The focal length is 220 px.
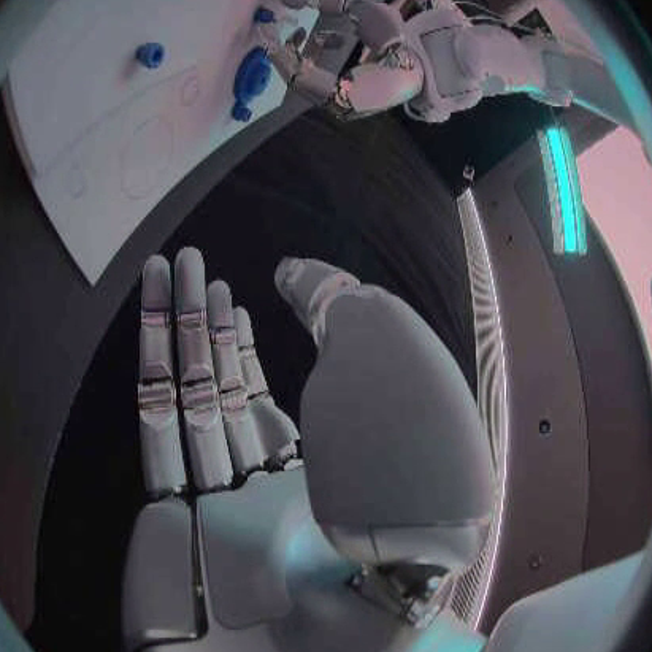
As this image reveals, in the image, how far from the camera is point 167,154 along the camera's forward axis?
0.15 m

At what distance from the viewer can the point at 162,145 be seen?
0.437 ft

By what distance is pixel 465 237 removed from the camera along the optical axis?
2.62 meters

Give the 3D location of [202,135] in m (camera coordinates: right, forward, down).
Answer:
(-0.135, 0.182, -0.178)

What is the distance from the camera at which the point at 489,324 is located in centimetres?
194.8

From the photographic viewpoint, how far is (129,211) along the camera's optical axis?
13.4 cm

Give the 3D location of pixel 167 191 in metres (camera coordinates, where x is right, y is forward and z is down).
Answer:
(-0.171, 0.178, -0.124)

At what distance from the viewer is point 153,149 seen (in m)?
0.12

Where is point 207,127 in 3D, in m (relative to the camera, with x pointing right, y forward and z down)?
(-0.129, 0.181, -0.185)

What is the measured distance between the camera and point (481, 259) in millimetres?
2303

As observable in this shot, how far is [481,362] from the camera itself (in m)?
1.86

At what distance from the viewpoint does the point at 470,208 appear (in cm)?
268.8
